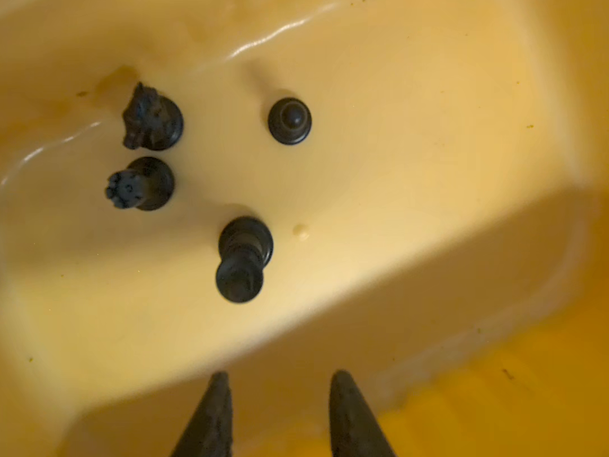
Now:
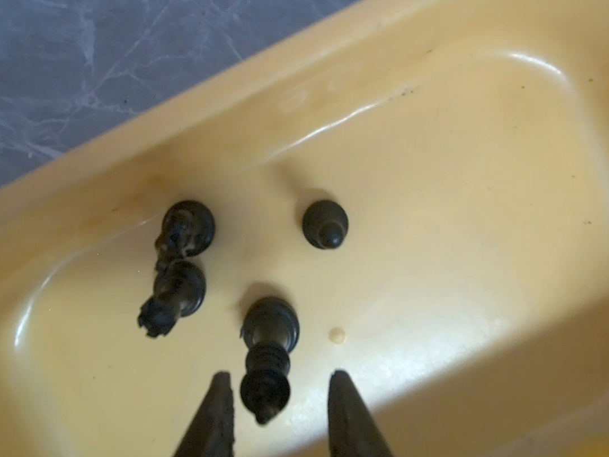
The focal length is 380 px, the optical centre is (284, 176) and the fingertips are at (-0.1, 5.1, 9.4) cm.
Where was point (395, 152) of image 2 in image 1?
[356, 55]
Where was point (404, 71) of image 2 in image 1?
out of view
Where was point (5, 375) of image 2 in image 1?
out of view
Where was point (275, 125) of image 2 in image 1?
[242, 18]
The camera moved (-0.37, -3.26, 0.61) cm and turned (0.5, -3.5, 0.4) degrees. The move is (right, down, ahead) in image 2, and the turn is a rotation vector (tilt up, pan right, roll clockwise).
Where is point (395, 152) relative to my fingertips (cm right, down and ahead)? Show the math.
Same point in image 1: (356, 55)
Lens distortion: small
Corrected for the turn = (356, 55) rotated by (-0.5, 3.5, -0.4) degrees = (379, 56)
Shift in y = 56 − 152 = -96 px
Pixels from centre = 56 − 176 = -120 px
Depth = (focal length × move down − pixels from centre × move ahead) ÷ shift = (380 × (-3.26) − (-120) × 0.61) ÷ (-96) = (-1238.8 − (-73.2)) ÷ (-96) = -1165.6 ÷ (-96) = 12.1 cm
Right of the camera = (x − centre x) × depth ÷ focal length = (395 − 284) × 12.1 ÷ 380 = 3.5 cm
Down from the camera = (y − centre y) × depth ÷ focal length = (152 − 176) × 12.1 ÷ 380 = -0.8 cm
From the fingertips = (right, down, depth) − fingertips = (3.5, -0.8, 12.1) − (-0.1, 5.1, 9.4) = (3.6, -5.9, 2.7) cm
Between the fingers? no
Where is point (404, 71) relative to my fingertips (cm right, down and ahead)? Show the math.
Same point in image 1: out of view, so can't triangulate
Estimated depth ≈ 12.3 cm
Right of the camera ≈ 3.9 cm
Down from the camera ≈ -3.2 cm
From the fingertips = (right, down, depth) − fingertips = (3.9, -3.2, 12.3) − (-0.1, 5.1, 9.4) = (4.0, -8.3, 2.9) cm
Between the fingers? no
